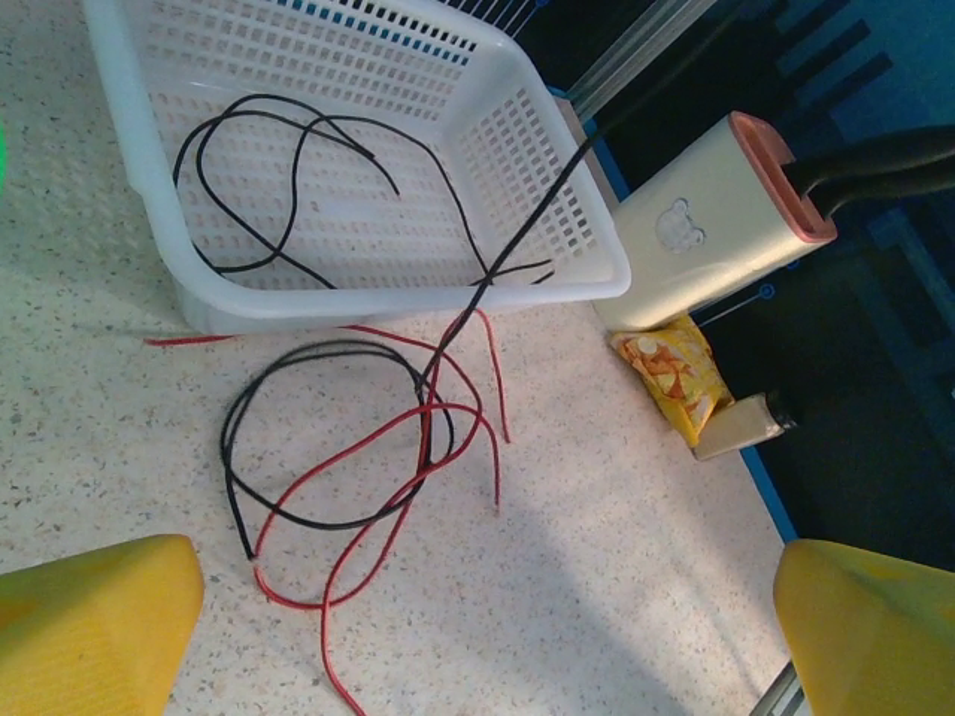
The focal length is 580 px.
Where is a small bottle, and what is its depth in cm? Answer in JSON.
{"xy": [757, 418], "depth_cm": 54.8}
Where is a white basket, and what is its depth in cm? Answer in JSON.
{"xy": [415, 66], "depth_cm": 48.2}
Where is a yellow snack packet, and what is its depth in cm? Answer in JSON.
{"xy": [672, 357], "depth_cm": 58.1}
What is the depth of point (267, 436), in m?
0.33
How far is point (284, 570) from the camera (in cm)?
30.9
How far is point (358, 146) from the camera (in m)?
0.47
